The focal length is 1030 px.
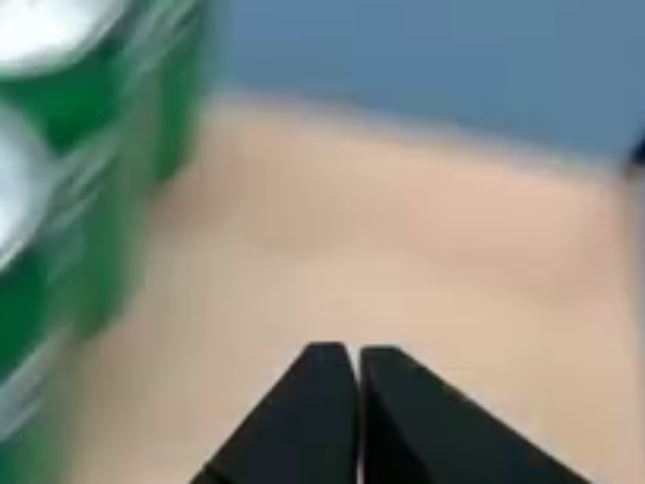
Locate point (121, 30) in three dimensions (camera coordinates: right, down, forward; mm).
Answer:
(-48, -50, 239)

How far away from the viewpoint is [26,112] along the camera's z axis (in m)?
0.227

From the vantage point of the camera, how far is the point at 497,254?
385 millimetres

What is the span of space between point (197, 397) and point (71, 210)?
0.282ft

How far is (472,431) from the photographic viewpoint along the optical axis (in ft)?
0.276

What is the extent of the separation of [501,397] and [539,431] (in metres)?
0.016

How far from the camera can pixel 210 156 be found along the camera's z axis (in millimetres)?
383

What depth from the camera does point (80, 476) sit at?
0.294 m

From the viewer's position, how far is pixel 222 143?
0.388m

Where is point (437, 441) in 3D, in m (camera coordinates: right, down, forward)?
(0.009, 0.016, 0.082)

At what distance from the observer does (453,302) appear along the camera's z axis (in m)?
0.367

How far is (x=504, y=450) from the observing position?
0.081m

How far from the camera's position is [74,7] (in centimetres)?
23.4

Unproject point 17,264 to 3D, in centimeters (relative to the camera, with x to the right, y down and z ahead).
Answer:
(-5.9, 0.4, 19.4)

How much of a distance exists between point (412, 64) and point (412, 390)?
431mm
